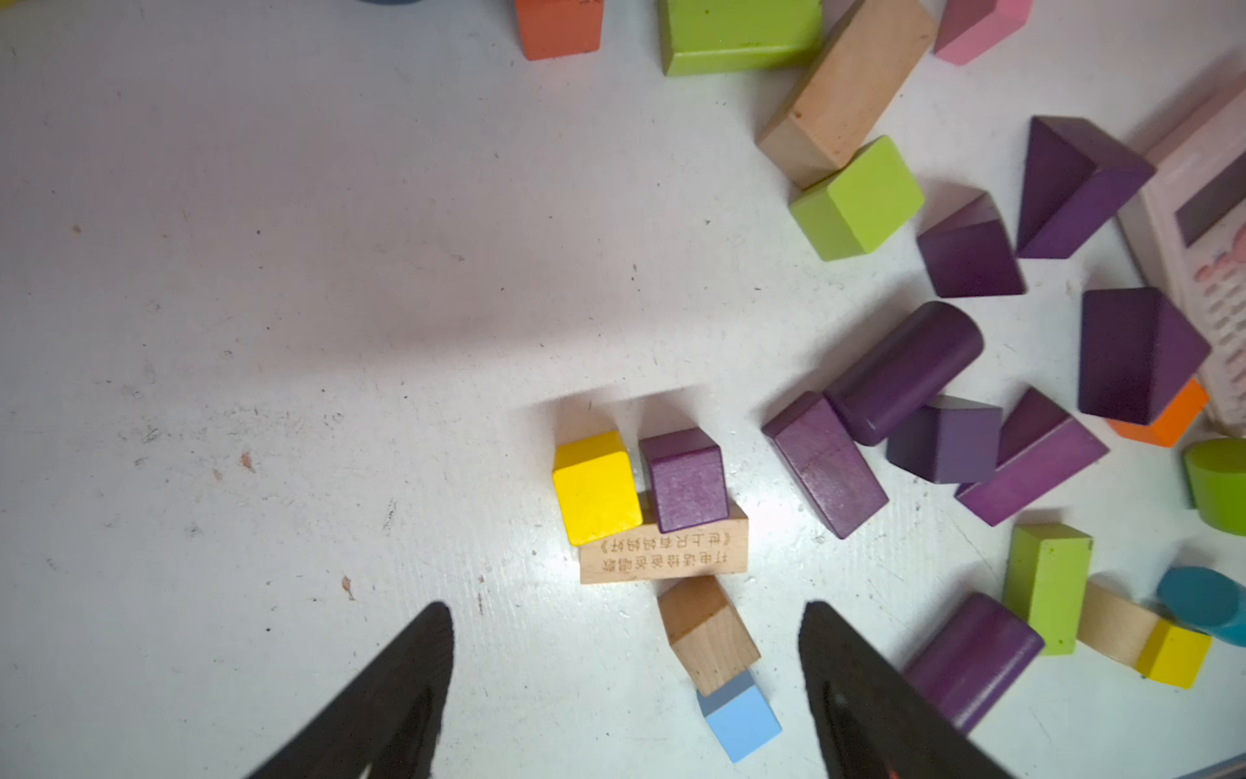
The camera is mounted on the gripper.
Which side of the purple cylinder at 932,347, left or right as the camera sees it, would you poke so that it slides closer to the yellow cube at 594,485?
right
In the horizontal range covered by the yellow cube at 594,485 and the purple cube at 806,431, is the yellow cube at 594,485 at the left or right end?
left
